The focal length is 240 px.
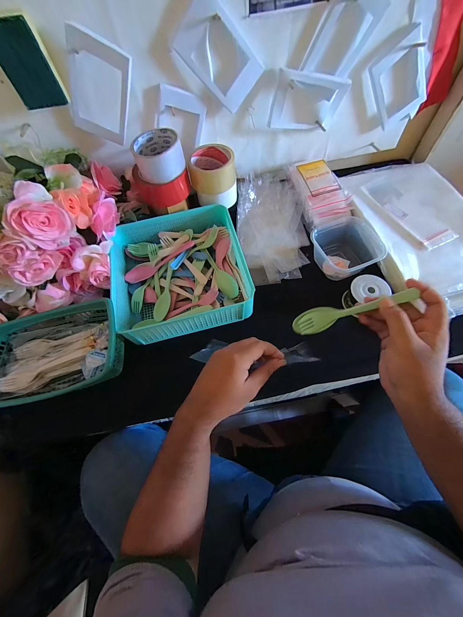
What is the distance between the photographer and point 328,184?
1.787ft

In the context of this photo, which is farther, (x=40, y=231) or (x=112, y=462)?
(x=112, y=462)

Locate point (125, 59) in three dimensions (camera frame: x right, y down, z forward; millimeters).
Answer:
(-166, -389, 377)

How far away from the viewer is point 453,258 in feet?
1.540

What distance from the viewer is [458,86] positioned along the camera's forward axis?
20.68 inches

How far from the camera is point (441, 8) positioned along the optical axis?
1.371 ft

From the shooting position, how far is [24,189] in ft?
1.149

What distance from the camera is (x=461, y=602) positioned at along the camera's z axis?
19.6 centimetres

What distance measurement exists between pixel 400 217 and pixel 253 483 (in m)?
0.618

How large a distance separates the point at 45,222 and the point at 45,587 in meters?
0.639

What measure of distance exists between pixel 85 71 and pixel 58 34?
0.048 meters

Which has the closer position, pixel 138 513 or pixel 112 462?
pixel 138 513

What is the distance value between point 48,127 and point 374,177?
2.334 feet

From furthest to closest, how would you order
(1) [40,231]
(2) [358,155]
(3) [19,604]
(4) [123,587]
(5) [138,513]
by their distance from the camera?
(2) [358,155] → (3) [19,604] → (1) [40,231] → (5) [138,513] → (4) [123,587]

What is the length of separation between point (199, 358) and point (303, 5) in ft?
1.933

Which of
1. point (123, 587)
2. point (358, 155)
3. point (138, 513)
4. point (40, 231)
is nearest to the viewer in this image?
point (123, 587)

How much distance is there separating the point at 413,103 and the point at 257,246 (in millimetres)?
466

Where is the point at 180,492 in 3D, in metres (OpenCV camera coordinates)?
(-0.063, 0.225, 0.295)

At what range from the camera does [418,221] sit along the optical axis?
20.23 inches

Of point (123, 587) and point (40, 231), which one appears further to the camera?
point (40, 231)

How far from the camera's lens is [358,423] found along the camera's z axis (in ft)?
1.719

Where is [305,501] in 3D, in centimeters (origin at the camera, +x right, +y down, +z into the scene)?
(10.9, 28.6, 35.7)

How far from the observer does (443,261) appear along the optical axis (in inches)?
18.64
